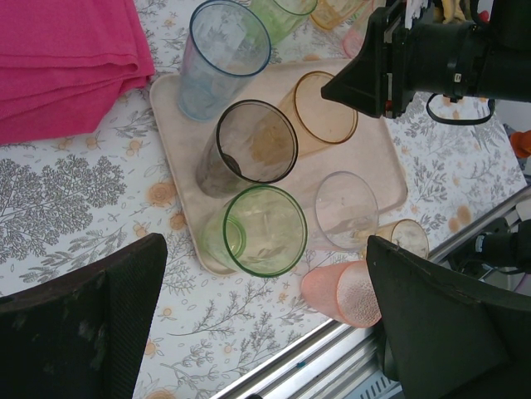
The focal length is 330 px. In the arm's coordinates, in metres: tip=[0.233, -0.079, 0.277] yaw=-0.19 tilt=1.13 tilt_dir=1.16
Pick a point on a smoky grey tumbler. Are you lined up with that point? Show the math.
Smoky grey tumbler: at (253, 145)
Spot straight below the gripper: (177, 259)
Gap right in the image ≈ 0.073 m
Gap up in the image ≈ 0.131 m
Image right, in the arm's axes = (cos(yaw), sin(yaw)) = (cos(-0.19), sin(-0.19)) = (0.982, -0.189)
Image up, in the arm's axes = (-sin(yaw), cos(yaw)) = (0.189, 0.982)
Move = gap right * image right + gap up * image up = 0.073 * (0.982, -0.189) + 0.131 * (0.189, 0.982) = (0.096, 0.115) m
Goal = tip + move = (0.233, -0.079) + (0.096, 0.115) = (0.329, 0.036) m
Length of the move = sqrt(0.096^2 + 0.115^2) = 0.150 m
Lined up (within 0.02 m)? 0.150 >= 0.02, so no
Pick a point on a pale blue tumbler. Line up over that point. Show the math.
Pale blue tumbler: at (224, 57)
Spot straight below the gripper: (177, 259)
Gap right in the image ≈ 0.025 m
Gap up in the image ≈ 0.218 m
Image right, in the arm's axes = (cos(yaw), sin(yaw)) = (cos(-0.19), sin(-0.19)) = (0.982, -0.189)
Image up, in the arm's axes = (-sin(yaw), cos(yaw)) = (0.189, 0.982)
Move = gap right * image right + gap up * image up = 0.025 * (0.982, -0.189) + 0.218 * (0.189, 0.982) = (0.066, 0.209) m
Goal = tip + move = (0.233, -0.079) + (0.066, 0.209) = (0.299, 0.130) m
Length of the move = sqrt(0.066^2 + 0.209^2) = 0.219 m
Lined up before the move (within 0.02 m)? 0.219 >= 0.02, so no
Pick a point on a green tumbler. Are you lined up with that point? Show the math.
Green tumbler: at (260, 229)
Spot straight below the gripper: (177, 259)
Gap right in the image ≈ 0.088 m
Gap up in the image ≈ 0.033 m
Image right, in the arm's axes = (cos(yaw), sin(yaw)) = (cos(-0.19), sin(-0.19)) = (0.982, -0.189)
Image up, in the arm's axes = (-sin(yaw), cos(yaw)) = (0.189, 0.982)
Move = gap right * image right + gap up * image up = 0.088 * (0.982, -0.189) + 0.033 * (0.189, 0.982) = (0.093, 0.016) m
Goal = tip + move = (0.233, -0.079) + (0.093, 0.016) = (0.326, -0.063) m
Length of the move = sqrt(0.093^2 + 0.016^2) = 0.094 m
Lined up (within 0.02 m)? 0.094 >= 0.02, so no
